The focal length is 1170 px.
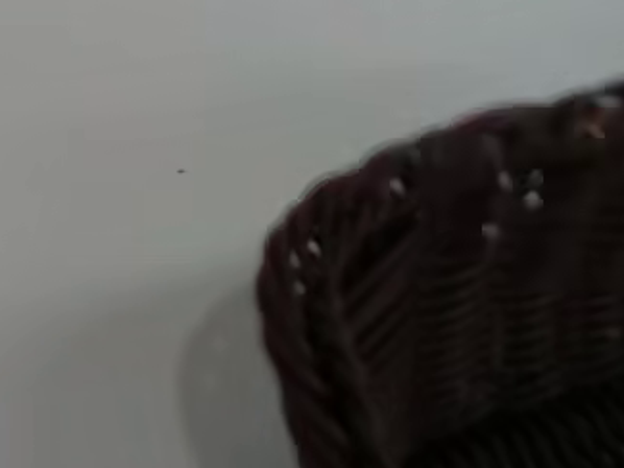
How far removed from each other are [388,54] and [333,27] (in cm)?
2.3

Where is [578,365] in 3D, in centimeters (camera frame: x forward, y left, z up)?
(33.4, -7.3, -3.7)

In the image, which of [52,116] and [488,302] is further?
[52,116]

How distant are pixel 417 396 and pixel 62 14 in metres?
0.196

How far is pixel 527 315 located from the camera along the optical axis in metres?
0.311

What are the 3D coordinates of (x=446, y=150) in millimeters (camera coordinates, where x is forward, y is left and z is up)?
(263, -29, 18)

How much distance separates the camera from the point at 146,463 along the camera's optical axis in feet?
1.006

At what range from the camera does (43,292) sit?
0.335 m

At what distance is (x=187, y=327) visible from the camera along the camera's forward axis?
0.336 metres

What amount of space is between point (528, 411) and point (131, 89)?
16.7cm

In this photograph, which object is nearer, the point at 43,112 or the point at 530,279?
the point at 530,279

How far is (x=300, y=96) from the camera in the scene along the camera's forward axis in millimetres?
403

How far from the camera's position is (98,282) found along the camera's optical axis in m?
0.341

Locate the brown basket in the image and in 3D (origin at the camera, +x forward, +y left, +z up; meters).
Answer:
(513,300), at (0.304, -0.051, -0.017)

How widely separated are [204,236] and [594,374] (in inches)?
4.72

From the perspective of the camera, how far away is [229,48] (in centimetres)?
41.2

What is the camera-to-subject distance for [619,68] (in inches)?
17.22
